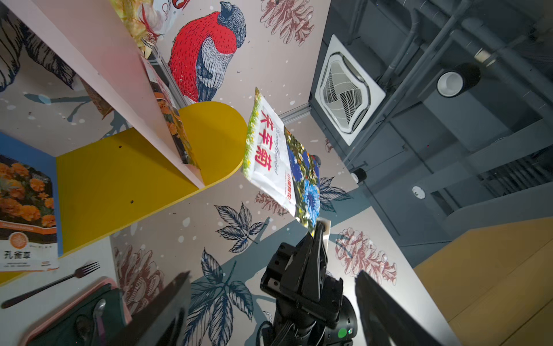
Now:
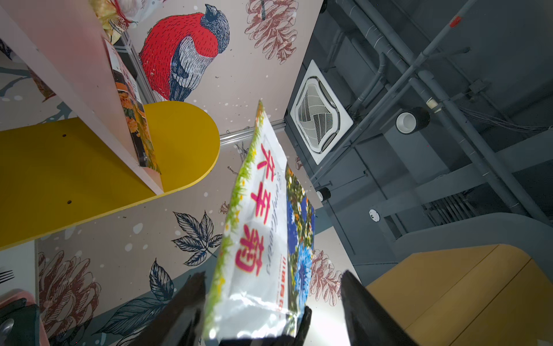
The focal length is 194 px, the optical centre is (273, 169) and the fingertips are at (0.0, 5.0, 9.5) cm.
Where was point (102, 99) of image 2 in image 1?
[146, 108]
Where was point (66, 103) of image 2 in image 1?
[123, 114]
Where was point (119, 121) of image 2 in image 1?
[161, 126]
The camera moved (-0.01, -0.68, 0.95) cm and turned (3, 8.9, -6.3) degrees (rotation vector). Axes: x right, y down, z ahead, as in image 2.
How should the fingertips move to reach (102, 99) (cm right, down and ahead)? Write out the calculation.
Match in image 1: (146, 108)
Lens distortion: small
Corrected for the turn = (146, 108) rotated by (-3, -8.9, 6.3) degrees = (109, 96)
Parallax in x = 109 - 102 = 7 px, too small to triangulate
Depth by eye ≈ 19.8 cm
Right of the camera ≈ -17.5 cm
Down from the camera ≈ -6.7 cm
Offset = (right, down, depth) - fingertips = (-17.5, -6.7, 19.8) - (0.0, 5.0, 9.5) = (-17.5, -11.7, 10.3) cm
Between the fingers? no
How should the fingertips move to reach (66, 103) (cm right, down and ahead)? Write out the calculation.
Match in image 1: (123, 114)
Lens distortion: small, but non-square pixels can throw off triangulation
Depth by eye ≈ 15.3 cm
Right of the camera ≈ -16.3 cm
Down from the camera ≈ -4.9 cm
Offset = (right, down, depth) - fingertips = (-16.3, -4.9, 15.3) - (0.0, 5.0, 9.5) = (-16.3, -9.9, 5.8) cm
Between the fingers? no
